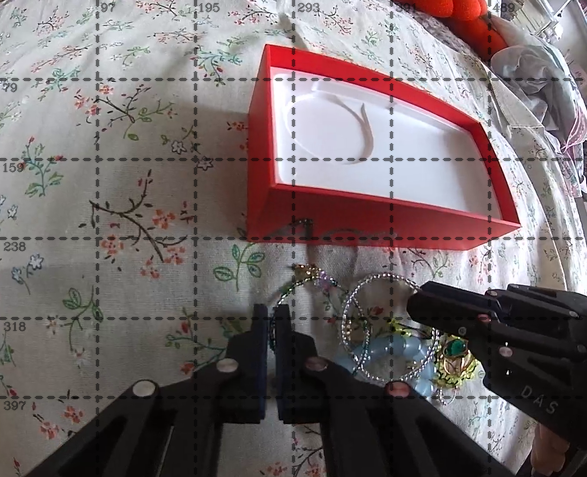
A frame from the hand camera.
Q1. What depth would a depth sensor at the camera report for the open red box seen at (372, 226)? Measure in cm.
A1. 12.4 centimetres.

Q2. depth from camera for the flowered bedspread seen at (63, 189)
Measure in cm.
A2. 10.2 centimetres.

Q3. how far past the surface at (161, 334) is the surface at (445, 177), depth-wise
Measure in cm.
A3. 4.7 centimetres.

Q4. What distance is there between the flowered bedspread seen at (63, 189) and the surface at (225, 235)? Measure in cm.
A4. 9.6 centimetres.

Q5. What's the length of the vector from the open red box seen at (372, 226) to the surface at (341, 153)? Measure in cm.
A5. 4.1 centimetres.

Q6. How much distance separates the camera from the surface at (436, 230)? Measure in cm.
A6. 13.3 centimetres.

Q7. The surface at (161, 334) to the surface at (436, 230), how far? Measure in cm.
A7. 15.0 centimetres.

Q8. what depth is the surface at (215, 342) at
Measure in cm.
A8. 11.4 centimetres.

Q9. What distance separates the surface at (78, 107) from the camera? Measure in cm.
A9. 11.8 centimetres.

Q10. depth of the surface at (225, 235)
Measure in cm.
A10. 13.2 centimetres.

